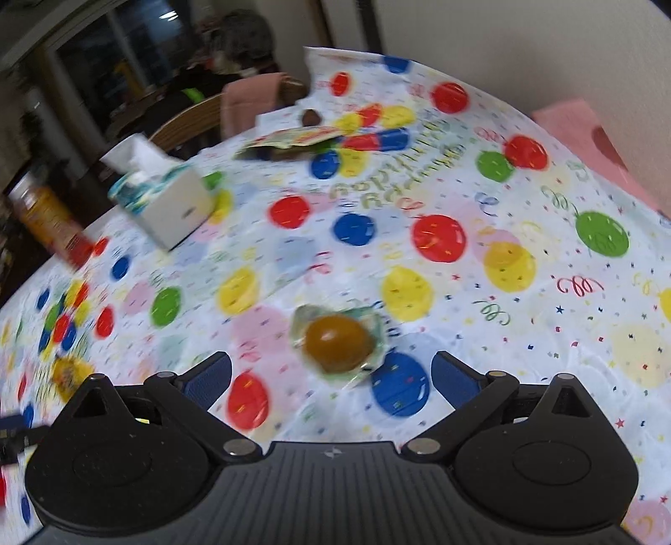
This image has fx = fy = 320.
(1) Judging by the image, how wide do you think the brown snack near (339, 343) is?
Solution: 4.1 centimetres.
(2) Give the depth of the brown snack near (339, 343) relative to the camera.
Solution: 19.3 centimetres.
